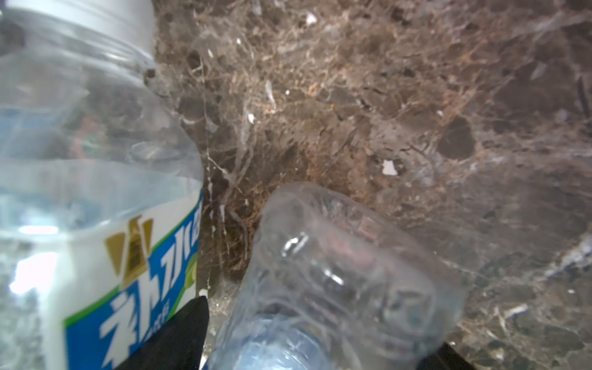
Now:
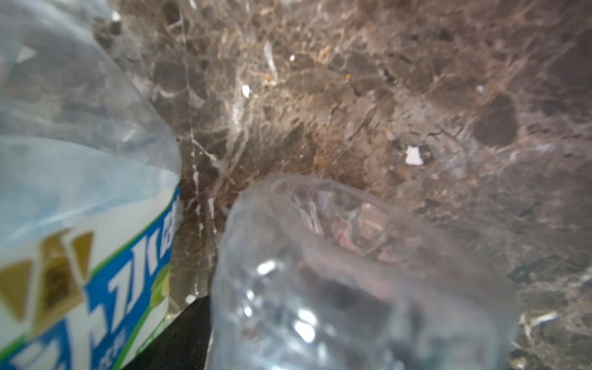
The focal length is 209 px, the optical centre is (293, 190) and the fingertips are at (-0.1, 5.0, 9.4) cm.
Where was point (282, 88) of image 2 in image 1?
[280, 116]
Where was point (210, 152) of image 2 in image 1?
[222, 166]
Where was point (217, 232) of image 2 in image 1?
[227, 233]
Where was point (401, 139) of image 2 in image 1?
[378, 154]
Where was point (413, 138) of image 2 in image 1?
[387, 153]
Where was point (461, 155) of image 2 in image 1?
[429, 167]
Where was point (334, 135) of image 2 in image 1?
[322, 151]
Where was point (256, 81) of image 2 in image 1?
[259, 110]
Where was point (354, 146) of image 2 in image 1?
[339, 160]
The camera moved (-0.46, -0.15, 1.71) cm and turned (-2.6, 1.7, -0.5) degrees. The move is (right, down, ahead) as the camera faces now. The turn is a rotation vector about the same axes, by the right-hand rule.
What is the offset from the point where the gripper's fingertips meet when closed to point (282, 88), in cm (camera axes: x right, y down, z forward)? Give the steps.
In image 1: (280, 116)
Lens distortion: small, but non-square pixels can throw off triangulation
Depth by eye ≈ 7.6 cm
Right of the camera ≈ -0.4 cm
Down from the camera ≈ -3.5 cm
Offset = (right, down, depth) - fingertips = (-0.4, -3.5, 7.6) - (-0.1, 5.0, 9.4) = (-0.3, -8.5, -1.8) cm
Between the fingers? no
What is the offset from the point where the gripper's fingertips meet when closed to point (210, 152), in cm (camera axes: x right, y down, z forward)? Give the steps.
In image 1: (222, 166)
Lens distortion: small
Corrected for the turn = (222, 166) rotated by (2.6, -1.7, 0.5) degrees = (215, 155)
Shift in x = 215 - 210 = 5 px, too small to triangulate
Depth by eye ≈ 8.2 cm
Right of the camera = (x - centre x) · depth / focal length = (210 - 293) · 8.2 / 209 = -3.3 cm
Down from the camera = (y - centre y) · depth / focal length = (152 - 190) · 8.2 / 209 = -1.5 cm
Offset = (right, down, depth) - fingertips = (-3.3, -1.5, 8.2) - (-0.1, 5.0, 9.4) = (-3.2, -6.5, -1.2) cm
Between the fingers? no
